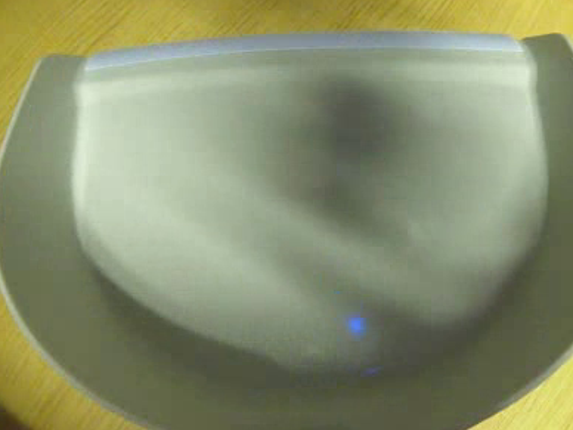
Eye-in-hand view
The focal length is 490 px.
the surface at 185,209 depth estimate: 17cm
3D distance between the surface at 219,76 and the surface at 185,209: 6cm
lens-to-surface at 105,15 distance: 24cm
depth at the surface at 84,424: 20cm
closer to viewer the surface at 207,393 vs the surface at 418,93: The surface at 207,393
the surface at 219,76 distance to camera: 17cm
